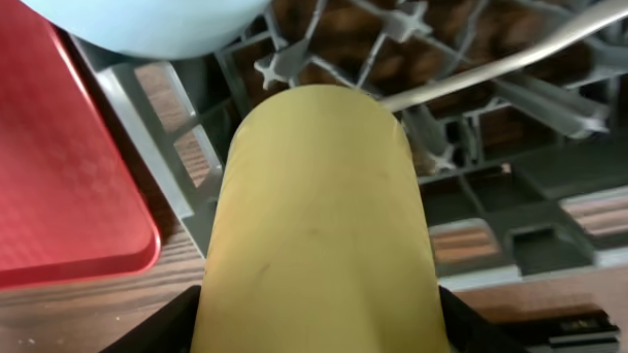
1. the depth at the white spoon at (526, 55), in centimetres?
roughly 14.7 centimetres
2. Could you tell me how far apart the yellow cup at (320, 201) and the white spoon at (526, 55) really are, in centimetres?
roughly 12.9 centimetres
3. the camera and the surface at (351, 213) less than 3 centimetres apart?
no
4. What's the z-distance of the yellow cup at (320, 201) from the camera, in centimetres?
roughly 8.0 centimetres
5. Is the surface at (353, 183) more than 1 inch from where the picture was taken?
yes
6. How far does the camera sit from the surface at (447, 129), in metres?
roughly 0.200 metres
